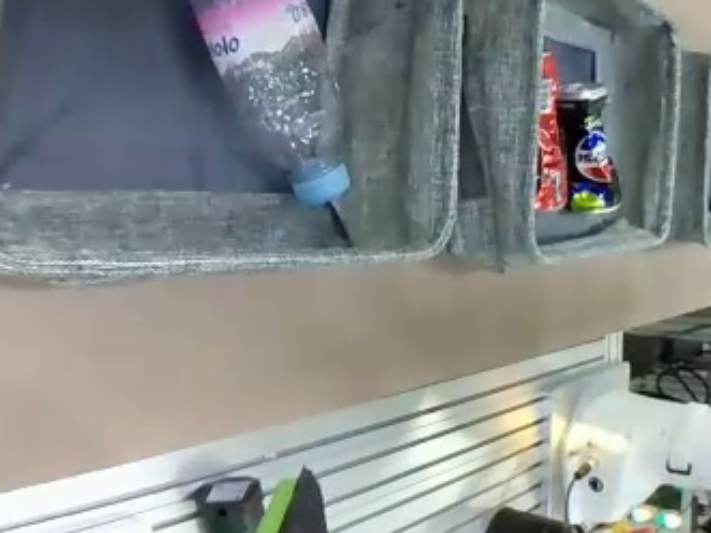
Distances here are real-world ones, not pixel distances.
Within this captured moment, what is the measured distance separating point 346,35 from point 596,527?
843 millimetres

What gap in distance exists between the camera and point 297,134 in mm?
414

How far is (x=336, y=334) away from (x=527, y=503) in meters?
0.587

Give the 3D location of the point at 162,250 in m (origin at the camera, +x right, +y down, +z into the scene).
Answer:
(-0.100, -0.008, 0.393)

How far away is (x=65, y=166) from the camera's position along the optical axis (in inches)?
13.98

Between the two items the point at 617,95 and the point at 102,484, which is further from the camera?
the point at 617,95

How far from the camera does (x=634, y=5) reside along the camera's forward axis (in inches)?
24.44

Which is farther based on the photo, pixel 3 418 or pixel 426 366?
pixel 426 366

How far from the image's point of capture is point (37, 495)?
1.639 feet

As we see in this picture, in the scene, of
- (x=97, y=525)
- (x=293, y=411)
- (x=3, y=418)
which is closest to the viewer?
(x=3, y=418)

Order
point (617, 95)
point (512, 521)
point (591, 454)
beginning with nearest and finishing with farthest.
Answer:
point (617, 95) → point (512, 521) → point (591, 454)

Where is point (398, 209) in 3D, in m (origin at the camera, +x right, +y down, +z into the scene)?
(0.025, -0.034, 0.467)

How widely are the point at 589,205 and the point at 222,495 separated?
397 mm

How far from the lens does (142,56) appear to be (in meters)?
0.380

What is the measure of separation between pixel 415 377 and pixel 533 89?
8.73 inches

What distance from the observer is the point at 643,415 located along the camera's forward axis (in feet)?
3.157

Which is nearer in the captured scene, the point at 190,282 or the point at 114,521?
the point at 190,282

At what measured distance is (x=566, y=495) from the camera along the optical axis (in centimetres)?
99.0

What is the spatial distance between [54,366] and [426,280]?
0.940 ft

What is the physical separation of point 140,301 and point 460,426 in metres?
0.533

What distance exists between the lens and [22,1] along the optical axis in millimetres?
328

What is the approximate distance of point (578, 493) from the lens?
100.3cm

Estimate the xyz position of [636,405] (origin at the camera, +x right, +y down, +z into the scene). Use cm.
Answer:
(37.5, 18.7, 98.5)
